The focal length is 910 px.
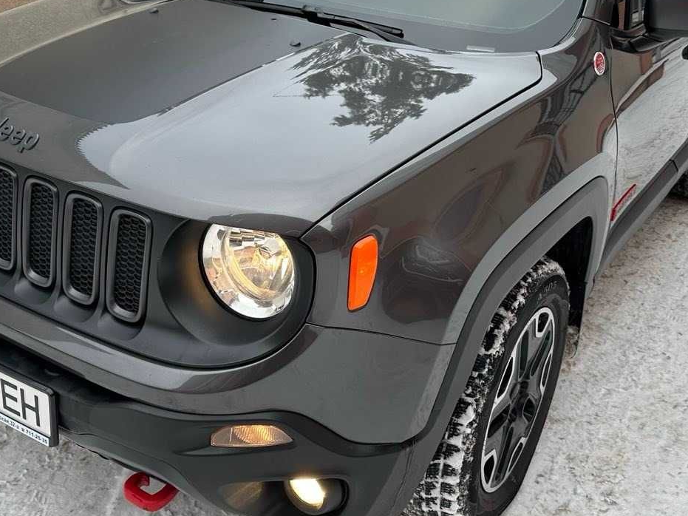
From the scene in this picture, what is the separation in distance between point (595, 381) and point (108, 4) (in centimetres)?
209

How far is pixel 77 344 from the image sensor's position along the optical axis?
1939 millimetres

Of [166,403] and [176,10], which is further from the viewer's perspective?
[176,10]

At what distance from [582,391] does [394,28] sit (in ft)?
4.84

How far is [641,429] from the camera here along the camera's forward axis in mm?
3018

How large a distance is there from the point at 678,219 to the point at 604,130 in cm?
221

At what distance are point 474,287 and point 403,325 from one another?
0.23 m

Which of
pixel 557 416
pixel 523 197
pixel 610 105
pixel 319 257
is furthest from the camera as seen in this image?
pixel 557 416

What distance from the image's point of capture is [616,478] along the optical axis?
2.80 metres

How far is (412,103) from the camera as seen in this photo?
2.11m

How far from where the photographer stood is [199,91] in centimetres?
214

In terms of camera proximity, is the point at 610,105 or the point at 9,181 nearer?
the point at 9,181

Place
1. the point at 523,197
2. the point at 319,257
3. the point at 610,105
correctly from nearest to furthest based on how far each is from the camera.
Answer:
the point at 319,257 < the point at 523,197 < the point at 610,105

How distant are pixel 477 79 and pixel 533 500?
127 centimetres

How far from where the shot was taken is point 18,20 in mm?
2687

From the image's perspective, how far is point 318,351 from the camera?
181 centimetres

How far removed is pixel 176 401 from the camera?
186 cm

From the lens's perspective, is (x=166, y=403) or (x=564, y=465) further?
(x=564, y=465)

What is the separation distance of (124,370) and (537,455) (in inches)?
59.5

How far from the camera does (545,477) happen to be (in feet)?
9.19

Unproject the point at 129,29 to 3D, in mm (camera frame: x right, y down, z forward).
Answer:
(-597, -636, 2520)

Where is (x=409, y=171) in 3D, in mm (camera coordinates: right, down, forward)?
(135, -179, 1873)

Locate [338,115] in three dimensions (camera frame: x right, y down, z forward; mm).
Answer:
(-13, -322, 2040)
